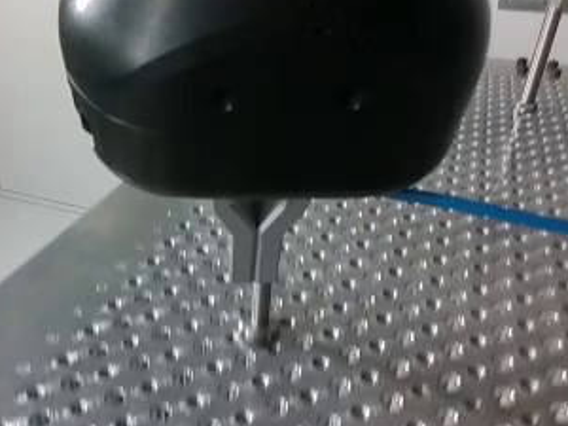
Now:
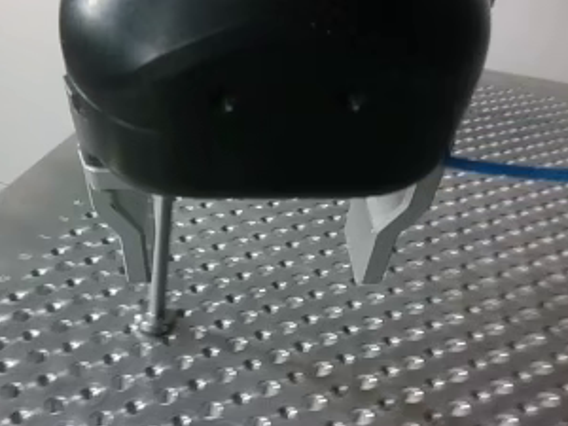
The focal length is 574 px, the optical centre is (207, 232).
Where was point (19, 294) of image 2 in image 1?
[118, 303]
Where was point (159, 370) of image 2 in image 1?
[267, 381]
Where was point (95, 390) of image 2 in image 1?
[201, 400]
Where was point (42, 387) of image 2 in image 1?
[146, 394]
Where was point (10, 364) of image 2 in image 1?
[113, 371]
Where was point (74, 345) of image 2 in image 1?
[176, 352]
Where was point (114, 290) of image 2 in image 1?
[213, 298]
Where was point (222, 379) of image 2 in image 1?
[338, 393]
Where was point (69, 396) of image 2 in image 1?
[174, 404]
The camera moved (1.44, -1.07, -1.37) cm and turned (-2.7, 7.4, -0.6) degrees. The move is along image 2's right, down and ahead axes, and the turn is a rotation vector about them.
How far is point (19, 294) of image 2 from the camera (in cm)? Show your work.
Same point in image 1: (118, 303)
Lens distortion: small
Without the rotation = (118, 303) rotated by (2.7, -7.4, 0.6) degrees = (40, 276)
Parallax in x = 40 − 19 = 21 px
Pixels from centre = 40 − 207 = -167 px
Depth = (focal length × move right − pixels from centre × move ahead) / parallax = (574 × 1.44 − (-167) × (-1.37)) / 21 = (826.56 − 228.79) / 21 = 597.77 / 21 = 28.5 cm
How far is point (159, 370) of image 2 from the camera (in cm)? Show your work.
Same point in image 1: (267, 381)
Lens distortion: small
Without the rotation = (267, 381) rotated by (2.7, -7.4, 0.6) degrees = (191, 352)
Parallax in x = 191 − 159 = 32 px
Pixels from centre = 191 − 207 = -16 px
Depth = (focal length × move right − pixels from centre × move ahead) / parallax = (574 × 1.44 − (-16) × (-1.37)) / 32 = (826.56 − 21.92) / 32 = 804.64 / 32 = 25.1 cm
